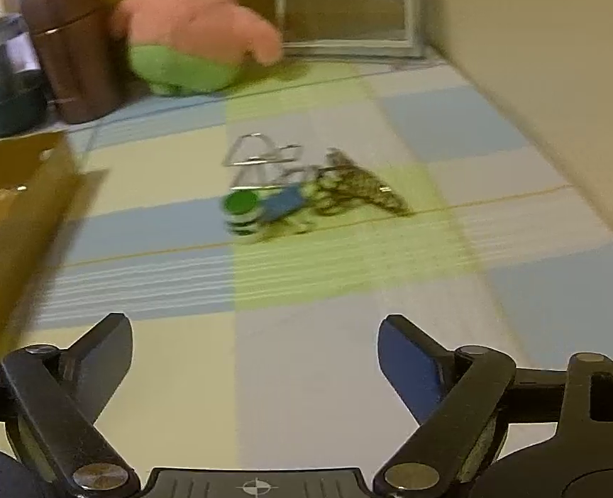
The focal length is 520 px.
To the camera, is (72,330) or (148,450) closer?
(148,450)

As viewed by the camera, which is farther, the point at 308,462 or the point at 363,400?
the point at 363,400

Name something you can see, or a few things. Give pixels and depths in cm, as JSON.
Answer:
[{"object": "spool", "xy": [243, 213], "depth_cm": 40.1}]

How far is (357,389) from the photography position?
0.30 meters

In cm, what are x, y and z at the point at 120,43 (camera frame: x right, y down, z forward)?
(-25.7, -28.4, 66.6)

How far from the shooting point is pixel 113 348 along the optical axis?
0.12 m

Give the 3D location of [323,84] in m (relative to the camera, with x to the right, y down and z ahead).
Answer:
(0.023, -0.202, 0.634)

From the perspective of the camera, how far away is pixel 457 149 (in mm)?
482

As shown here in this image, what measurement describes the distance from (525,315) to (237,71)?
1.581 ft

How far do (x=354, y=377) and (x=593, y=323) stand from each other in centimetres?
15.8

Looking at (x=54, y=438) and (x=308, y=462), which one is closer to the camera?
(x=54, y=438)

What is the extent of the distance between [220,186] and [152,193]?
6.8 centimetres

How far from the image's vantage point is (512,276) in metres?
0.35

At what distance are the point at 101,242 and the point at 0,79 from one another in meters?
0.39

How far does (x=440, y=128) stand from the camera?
1.694 feet

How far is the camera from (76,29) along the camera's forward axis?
0.59 metres

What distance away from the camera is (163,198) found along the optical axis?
1.589 feet

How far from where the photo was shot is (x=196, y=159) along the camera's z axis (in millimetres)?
531
